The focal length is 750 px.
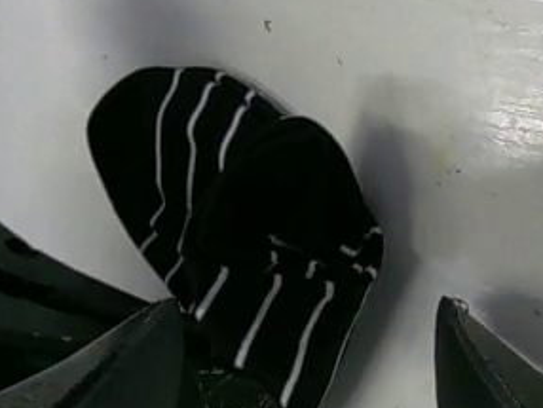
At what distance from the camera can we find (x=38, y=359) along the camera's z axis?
0.598ft

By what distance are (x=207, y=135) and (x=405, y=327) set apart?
0.231 ft

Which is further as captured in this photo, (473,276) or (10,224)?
(10,224)

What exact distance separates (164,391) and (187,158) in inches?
3.21

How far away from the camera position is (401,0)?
0.471ft

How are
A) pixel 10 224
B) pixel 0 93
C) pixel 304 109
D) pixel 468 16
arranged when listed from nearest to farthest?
pixel 468 16, pixel 304 109, pixel 0 93, pixel 10 224

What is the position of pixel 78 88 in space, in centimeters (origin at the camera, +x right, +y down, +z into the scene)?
(-6.8, -4.1, 27.2)

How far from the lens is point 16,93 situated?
32.4cm

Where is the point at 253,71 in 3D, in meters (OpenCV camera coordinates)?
(-0.004, -0.033, 0.187)

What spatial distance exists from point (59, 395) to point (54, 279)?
4.23 inches

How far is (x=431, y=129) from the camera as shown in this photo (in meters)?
0.146

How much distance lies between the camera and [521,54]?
0.411 feet

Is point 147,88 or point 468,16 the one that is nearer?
point 468,16

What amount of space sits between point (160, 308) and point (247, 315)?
1.72 inches

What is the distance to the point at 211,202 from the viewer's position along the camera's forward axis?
0.556 feet

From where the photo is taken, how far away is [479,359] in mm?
108

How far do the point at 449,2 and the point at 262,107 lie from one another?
62mm

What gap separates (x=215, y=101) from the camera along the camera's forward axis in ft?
0.635

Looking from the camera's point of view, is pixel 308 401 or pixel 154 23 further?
pixel 154 23

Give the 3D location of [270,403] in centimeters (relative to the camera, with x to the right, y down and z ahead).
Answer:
(0.0, 5.0, 18.4)

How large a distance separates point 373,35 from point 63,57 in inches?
6.18

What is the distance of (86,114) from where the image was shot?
272 mm

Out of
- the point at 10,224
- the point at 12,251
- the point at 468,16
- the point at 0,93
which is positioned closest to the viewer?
the point at 468,16
